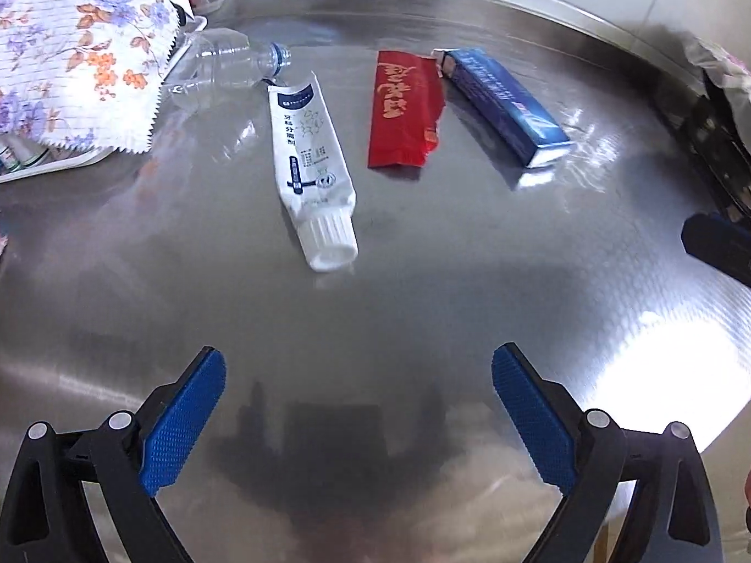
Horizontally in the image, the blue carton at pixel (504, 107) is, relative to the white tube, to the right.
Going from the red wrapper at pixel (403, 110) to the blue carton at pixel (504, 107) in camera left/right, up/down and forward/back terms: 7.6 cm right, 0.9 cm up and 0.0 cm back.
